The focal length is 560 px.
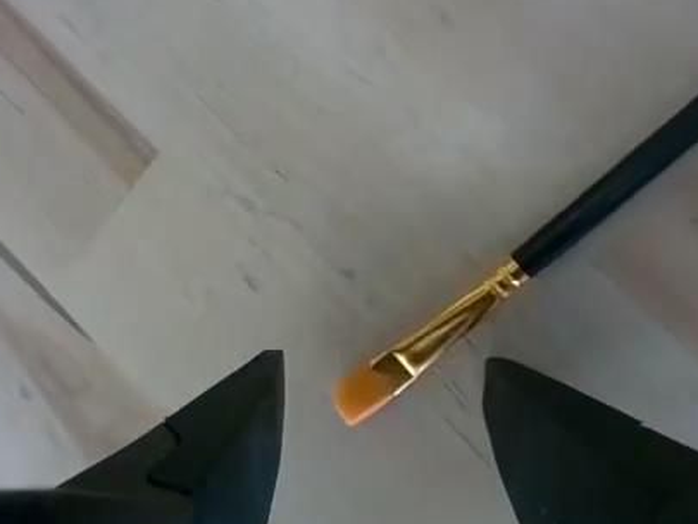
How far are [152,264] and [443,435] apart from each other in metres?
0.06

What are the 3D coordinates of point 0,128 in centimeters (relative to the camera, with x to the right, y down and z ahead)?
(-6.1, -2.3, 9.6)

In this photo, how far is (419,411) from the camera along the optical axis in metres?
0.09

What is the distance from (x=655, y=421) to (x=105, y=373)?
9.0 centimetres

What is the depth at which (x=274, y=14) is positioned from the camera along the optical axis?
0.09 meters

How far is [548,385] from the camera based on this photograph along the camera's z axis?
8.5 cm

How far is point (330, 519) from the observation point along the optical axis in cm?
9.3

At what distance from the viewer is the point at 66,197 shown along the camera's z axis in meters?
0.10

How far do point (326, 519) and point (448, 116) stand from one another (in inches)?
2.68

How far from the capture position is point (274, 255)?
0.09 m

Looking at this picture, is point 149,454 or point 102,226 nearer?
point 149,454

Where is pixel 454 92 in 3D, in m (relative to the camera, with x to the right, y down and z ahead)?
(0.015, -0.025, 0.082)

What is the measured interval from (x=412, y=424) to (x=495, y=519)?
0.066 ft

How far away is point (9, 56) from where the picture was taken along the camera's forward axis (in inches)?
3.71

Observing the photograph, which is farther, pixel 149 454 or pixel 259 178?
pixel 259 178

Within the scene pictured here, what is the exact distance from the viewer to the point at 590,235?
81 mm

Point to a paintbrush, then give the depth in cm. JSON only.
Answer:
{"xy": [590, 223], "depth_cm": 8.1}
